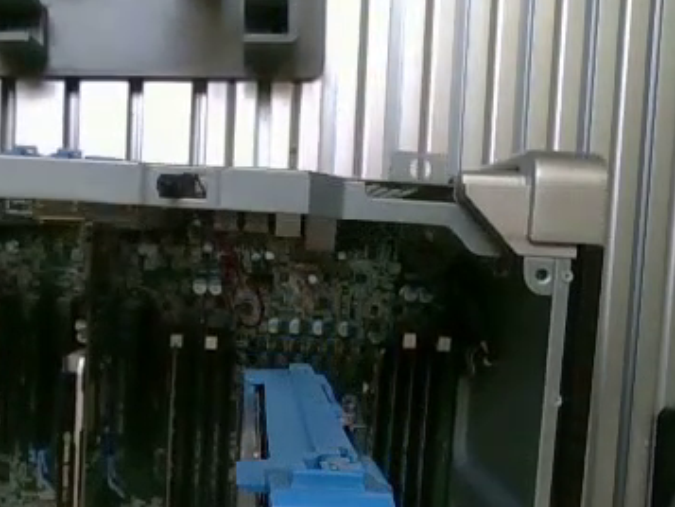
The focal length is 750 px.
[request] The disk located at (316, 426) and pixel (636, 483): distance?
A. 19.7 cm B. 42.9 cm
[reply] B
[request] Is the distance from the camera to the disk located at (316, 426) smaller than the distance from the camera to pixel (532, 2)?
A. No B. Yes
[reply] B
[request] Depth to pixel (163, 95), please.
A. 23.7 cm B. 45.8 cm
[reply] B
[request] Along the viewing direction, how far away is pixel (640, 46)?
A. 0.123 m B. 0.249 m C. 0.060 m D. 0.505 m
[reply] D
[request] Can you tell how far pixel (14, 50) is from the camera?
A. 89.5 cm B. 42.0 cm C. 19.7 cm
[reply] B
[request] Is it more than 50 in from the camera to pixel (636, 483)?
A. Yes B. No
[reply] B
